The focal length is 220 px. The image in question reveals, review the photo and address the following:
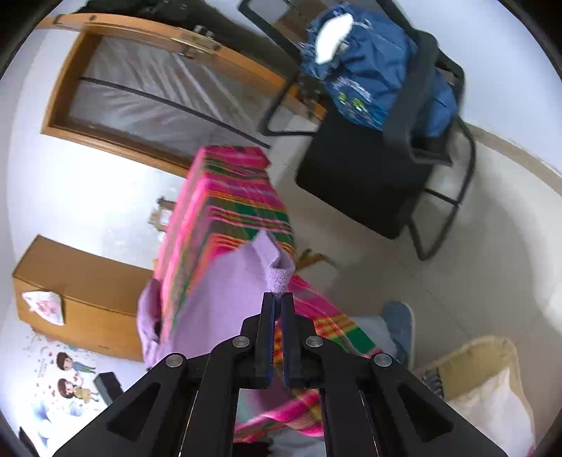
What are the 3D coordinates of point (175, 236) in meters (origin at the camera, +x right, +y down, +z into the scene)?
(-0.284, -0.015, 0.545)

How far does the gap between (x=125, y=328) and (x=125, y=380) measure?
722mm

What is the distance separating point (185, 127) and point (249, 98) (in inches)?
22.91

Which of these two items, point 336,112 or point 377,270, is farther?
point 377,270

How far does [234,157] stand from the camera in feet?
2.021

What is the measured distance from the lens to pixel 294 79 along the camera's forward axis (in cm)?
55.4

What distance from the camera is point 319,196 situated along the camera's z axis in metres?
0.586

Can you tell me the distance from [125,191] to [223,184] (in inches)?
55.64

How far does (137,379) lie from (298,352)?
2.372 metres

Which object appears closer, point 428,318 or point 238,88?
point 428,318

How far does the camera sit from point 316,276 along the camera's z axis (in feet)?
3.621

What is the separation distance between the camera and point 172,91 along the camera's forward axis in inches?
49.11

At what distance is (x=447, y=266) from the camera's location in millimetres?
604

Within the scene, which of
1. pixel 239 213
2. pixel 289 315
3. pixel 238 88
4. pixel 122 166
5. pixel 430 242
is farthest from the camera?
pixel 238 88

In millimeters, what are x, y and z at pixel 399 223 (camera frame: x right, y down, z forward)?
(245, -37, 398)

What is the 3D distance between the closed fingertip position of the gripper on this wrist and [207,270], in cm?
14.7

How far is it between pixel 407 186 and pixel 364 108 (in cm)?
19.0

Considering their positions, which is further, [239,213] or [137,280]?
[137,280]

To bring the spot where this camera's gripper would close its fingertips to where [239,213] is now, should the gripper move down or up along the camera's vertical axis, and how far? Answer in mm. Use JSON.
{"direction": "up", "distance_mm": 81}

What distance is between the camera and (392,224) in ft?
1.341

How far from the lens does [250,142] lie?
175.1cm

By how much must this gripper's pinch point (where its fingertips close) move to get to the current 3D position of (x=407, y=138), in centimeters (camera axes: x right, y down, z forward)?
(13.9, -15.0, 5.9)

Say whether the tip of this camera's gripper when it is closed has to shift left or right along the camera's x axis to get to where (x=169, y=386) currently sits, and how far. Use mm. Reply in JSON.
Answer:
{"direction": "left", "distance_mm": 37}

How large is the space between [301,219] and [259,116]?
3.413 feet

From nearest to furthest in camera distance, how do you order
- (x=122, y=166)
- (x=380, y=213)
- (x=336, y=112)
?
(x=380, y=213), (x=336, y=112), (x=122, y=166)

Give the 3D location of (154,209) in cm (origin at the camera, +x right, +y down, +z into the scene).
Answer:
(-95.4, -24.1, 144.5)

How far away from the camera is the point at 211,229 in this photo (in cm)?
28.2
